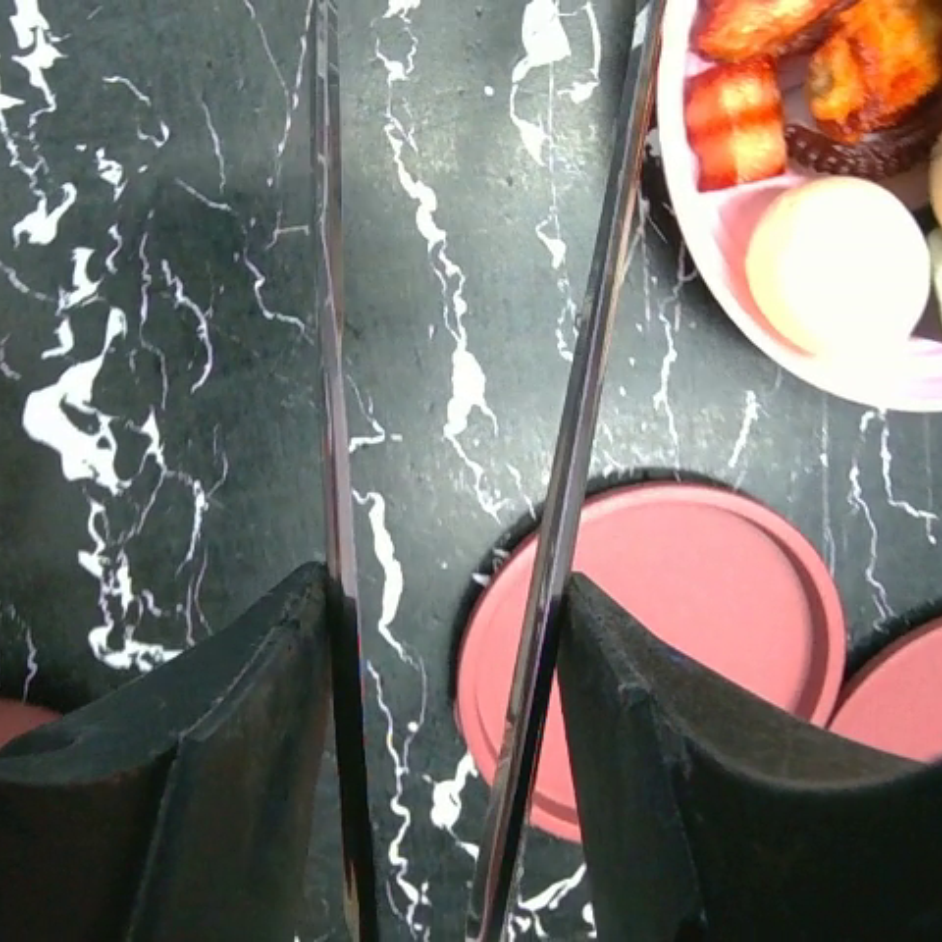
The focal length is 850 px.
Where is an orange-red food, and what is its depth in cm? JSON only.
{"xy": [732, 99], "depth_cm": 23.8}
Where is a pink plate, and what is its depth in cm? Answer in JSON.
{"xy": [941, 377], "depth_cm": 27.9}
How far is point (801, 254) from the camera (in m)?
0.240
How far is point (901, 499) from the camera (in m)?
0.313
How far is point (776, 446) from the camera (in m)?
0.300
